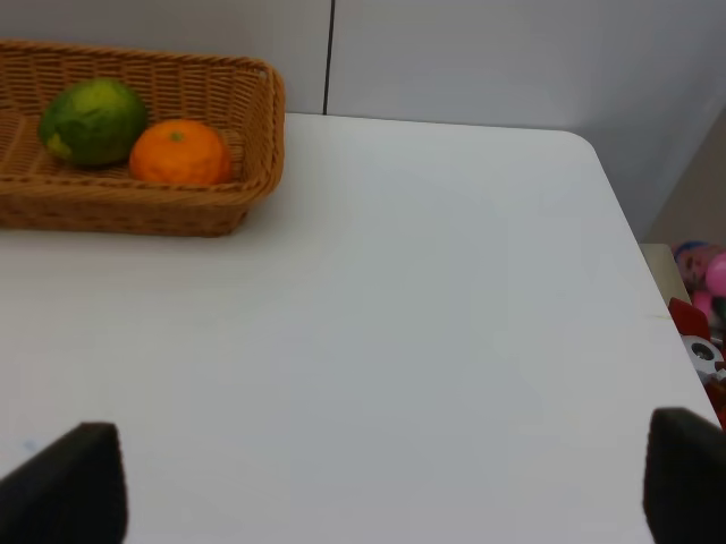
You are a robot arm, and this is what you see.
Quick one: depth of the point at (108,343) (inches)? 18.2 inches
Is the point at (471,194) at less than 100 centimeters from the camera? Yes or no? yes
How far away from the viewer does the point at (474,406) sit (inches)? 18.1 inches
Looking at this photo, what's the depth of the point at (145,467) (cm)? 40.2 centimeters
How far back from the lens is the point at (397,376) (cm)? 47.0 centimeters
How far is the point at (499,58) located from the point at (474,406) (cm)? 36.7 centimeters
